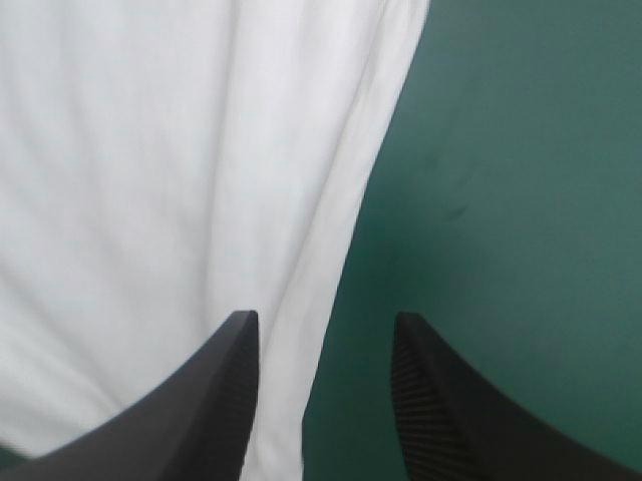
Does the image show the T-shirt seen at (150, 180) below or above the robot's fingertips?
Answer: The T-shirt seen at (150, 180) appears above the robot's fingertips in the image.
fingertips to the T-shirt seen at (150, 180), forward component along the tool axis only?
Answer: Approximately 0.095 meters.
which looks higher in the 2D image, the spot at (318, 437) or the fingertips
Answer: In the 2D image, the fingertips appear higher than the spot at (318, 437).
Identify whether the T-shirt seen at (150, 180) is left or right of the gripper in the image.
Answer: Easy: left.
